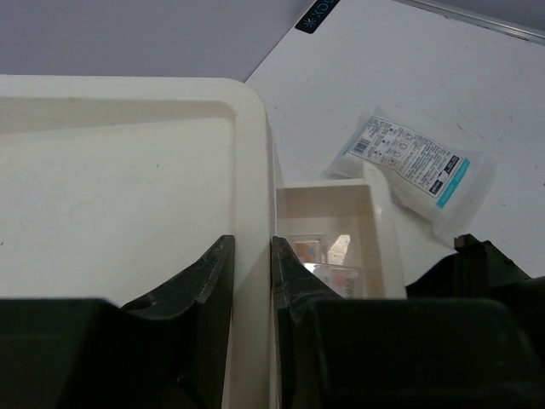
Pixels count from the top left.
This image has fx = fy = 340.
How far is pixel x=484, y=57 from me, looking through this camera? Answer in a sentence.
The depth is 44.1 centimeters.
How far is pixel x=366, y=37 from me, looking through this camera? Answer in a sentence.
The depth is 48.7 centimeters.
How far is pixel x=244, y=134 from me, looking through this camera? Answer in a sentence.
The depth is 16.5 centimeters.
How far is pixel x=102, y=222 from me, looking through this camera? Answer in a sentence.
The depth is 17.5 centimeters.
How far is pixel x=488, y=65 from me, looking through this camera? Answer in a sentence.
The depth is 43.6 centimeters.
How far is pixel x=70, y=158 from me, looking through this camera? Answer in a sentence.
The depth is 18.7 centimeters.
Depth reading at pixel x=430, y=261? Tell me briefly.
Maybe 36.2 centimeters.
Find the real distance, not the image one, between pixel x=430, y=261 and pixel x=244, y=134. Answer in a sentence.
My estimate is 28.9 centimeters.
